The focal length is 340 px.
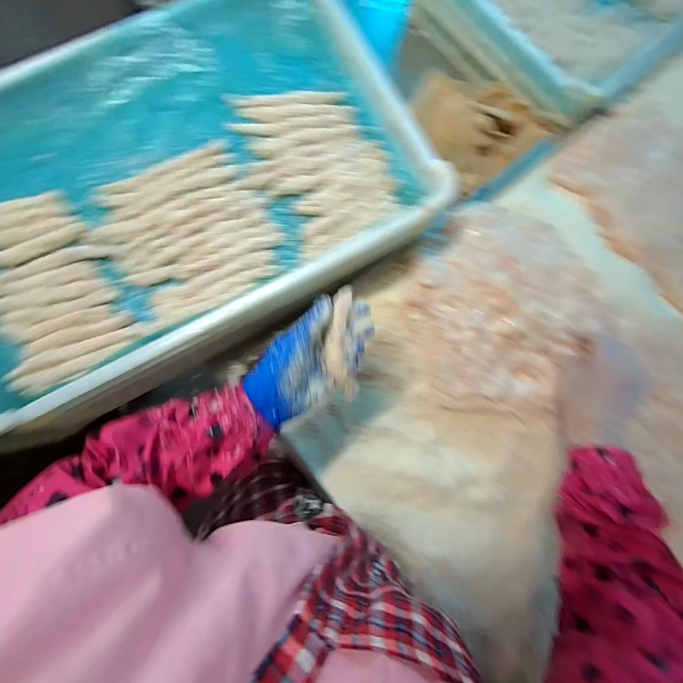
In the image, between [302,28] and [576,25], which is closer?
[302,28]

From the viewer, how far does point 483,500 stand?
1.447ft

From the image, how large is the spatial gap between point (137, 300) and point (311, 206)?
242mm

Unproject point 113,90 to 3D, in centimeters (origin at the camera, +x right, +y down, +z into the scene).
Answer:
(-29.2, -32.1, 43.3)

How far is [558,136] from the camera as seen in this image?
52.6 centimetres

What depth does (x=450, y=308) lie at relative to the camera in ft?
1.474

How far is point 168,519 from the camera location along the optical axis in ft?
0.836

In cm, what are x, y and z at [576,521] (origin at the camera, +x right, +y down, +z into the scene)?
(23.3, 17.8, 33.4)

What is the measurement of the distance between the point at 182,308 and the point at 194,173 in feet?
0.576

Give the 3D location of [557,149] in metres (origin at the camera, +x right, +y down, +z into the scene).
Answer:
(0.332, -0.295, 0.518)

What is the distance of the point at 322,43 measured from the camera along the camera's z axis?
0.467 m

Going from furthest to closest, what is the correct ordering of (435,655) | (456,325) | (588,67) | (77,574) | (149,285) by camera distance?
1. (588,67)
2. (456,325)
3. (149,285)
4. (435,655)
5. (77,574)

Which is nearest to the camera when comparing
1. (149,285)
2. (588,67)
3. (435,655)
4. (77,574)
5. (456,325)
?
(77,574)

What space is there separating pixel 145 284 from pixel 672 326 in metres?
0.657

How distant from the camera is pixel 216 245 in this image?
411 mm

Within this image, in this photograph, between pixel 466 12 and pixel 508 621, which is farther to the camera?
pixel 466 12

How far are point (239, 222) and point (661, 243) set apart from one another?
562mm

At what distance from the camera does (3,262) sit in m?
0.405

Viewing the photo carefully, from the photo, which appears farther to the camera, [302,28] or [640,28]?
[640,28]

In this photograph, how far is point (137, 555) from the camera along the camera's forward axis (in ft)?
0.648

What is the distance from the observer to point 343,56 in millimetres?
475

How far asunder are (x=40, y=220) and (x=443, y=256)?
50.6 centimetres

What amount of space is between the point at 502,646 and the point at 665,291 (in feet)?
1.661
